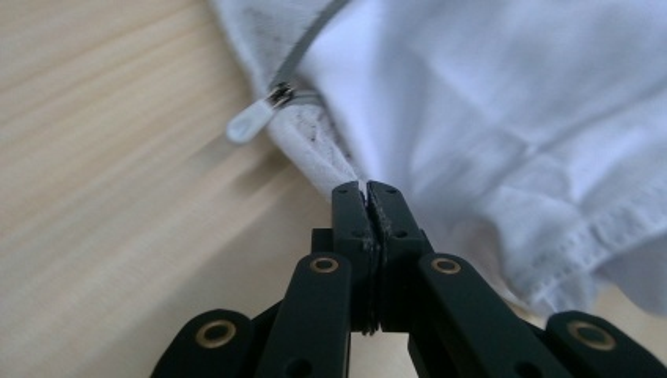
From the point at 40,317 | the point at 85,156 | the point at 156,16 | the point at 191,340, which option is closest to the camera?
the point at 191,340

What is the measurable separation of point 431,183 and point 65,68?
0.164m

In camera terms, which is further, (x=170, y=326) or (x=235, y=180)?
(x=235, y=180)

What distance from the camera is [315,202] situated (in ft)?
0.472

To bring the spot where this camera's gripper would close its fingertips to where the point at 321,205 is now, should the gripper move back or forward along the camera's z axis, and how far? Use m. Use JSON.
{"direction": "forward", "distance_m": 0.030}

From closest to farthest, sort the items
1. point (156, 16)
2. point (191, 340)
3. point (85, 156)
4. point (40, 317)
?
point (191, 340), point (40, 317), point (85, 156), point (156, 16)

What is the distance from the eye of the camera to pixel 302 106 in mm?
113

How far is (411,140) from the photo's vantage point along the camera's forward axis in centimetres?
13.4

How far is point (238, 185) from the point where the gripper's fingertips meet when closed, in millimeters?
57

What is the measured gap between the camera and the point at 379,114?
137mm

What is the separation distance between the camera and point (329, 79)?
0.123 meters

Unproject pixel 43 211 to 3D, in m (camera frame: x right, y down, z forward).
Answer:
(-0.107, 0.008, 0.124)

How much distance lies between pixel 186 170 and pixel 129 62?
2.44 inches

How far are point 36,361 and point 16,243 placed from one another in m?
0.041

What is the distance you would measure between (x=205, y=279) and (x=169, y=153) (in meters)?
0.054

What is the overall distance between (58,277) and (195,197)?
5.2 cm

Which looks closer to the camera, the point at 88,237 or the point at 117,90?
the point at 88,237

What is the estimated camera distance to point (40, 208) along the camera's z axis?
0.124m

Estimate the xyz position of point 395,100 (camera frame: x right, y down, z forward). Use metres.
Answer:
(0.026, -0.037, 0.141)

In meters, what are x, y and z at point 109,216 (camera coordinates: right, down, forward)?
(-0.084, 0.010, 0.127)

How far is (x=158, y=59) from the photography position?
0.518ft

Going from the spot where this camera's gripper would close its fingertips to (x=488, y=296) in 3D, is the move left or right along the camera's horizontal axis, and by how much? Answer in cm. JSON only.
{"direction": "right", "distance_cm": 1.8}

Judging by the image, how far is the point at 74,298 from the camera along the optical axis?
0.115 m

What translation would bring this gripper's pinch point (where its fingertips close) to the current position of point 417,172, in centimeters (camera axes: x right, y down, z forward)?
(2.3, -1.4, 1.8)

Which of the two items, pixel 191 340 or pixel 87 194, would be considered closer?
pixel 191 340

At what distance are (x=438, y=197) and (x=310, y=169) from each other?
50 millimetres

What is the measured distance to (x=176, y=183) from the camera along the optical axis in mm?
136
